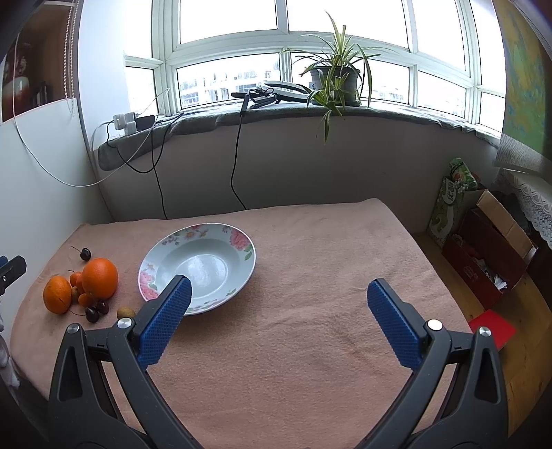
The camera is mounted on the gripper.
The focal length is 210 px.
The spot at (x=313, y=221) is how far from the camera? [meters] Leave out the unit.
0.392
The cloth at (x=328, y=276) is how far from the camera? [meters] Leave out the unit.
0.280
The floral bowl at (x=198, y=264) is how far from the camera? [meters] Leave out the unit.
0.308
